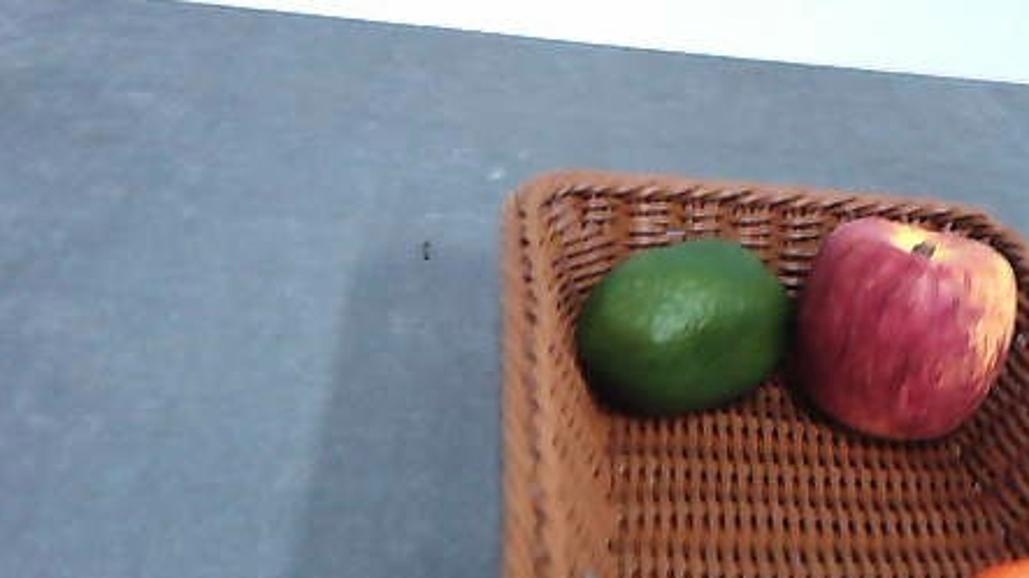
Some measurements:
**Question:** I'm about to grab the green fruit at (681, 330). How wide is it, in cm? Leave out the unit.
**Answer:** 7.3

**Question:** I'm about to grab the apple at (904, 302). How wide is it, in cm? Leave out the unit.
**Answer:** 6.8

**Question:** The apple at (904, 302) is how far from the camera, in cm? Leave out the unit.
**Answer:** 33.2

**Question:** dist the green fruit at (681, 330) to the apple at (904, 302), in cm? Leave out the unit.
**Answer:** 7.0

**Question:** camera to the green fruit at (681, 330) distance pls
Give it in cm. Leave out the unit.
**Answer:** 33.6

